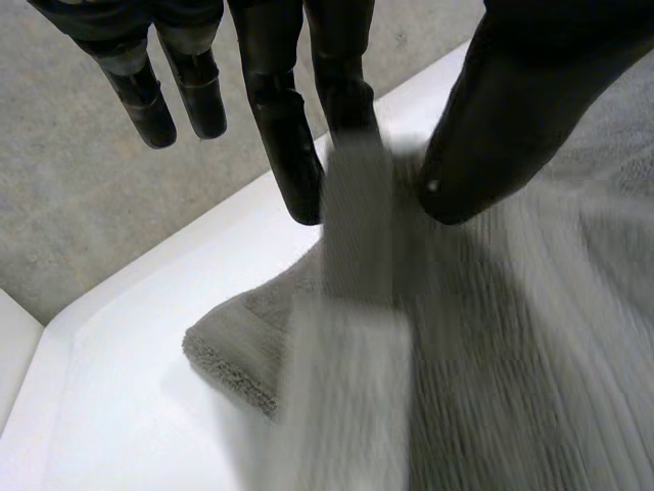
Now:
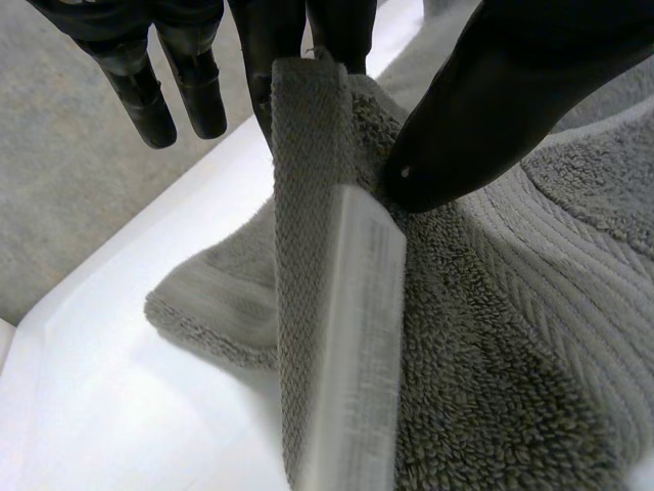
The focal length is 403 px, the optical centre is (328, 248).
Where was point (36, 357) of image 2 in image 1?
[63, 363]
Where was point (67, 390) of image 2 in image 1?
[94, 404]
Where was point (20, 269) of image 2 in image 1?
[58, 272]
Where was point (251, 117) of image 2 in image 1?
hidden
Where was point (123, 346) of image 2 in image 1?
[153, 369]
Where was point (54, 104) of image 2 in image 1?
[116, 125]
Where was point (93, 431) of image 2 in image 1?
[118, 452]
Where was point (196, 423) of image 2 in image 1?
[223, 465]
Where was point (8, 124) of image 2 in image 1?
[73, 138]
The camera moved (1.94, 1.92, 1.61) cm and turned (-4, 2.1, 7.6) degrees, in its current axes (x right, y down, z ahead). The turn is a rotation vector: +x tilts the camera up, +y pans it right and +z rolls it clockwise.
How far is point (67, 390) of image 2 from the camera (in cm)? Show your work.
Same point in image 1: (94, 404)
Lens distortion: small
Without the rotation = (94, 404) rotated by (4, -2.1, -7.6) degrees = (101, 405)
Shift in x = 101 - 67 = 34 px
Pixels from centre = 101 - 328 = -227 px
Depth = (focal length * move right - pixels from centre * move ahead) / shift = (403 * 1.94 - (-227) * 1.61) / 34 = (781.82 - (-365.47)) / 34 = 1147.29 / 34 = 33.7 cm
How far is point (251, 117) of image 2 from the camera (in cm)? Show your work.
Same point in image 1: hidden, so can't triangulate
Depth by eye ≈ 67.3 cm
